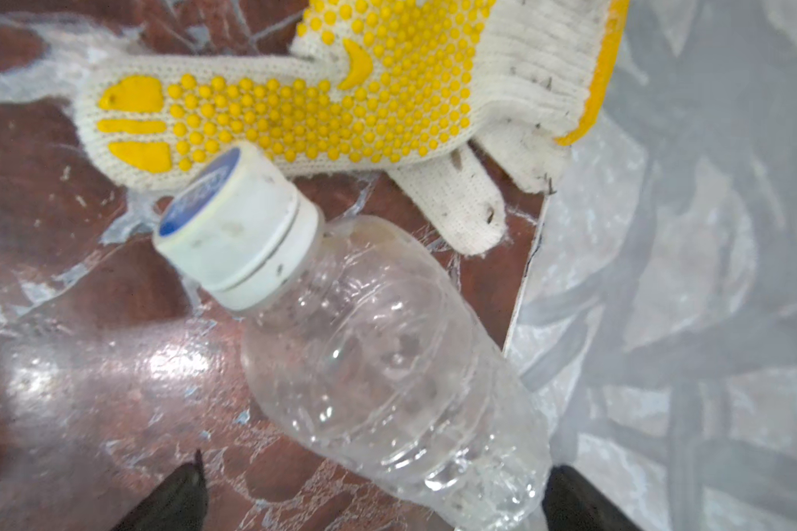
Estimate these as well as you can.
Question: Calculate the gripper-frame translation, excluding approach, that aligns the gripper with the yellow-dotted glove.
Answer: Right 30 millimetres; up 95 millimetres

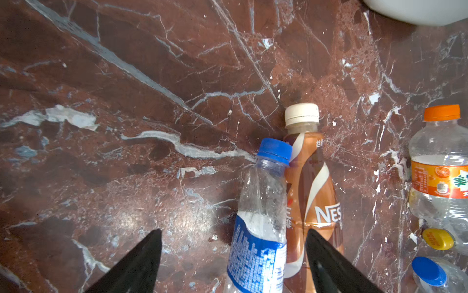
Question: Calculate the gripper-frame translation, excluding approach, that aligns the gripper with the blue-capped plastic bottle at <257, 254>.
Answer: Right 19 millimetres; down 31 millimetres

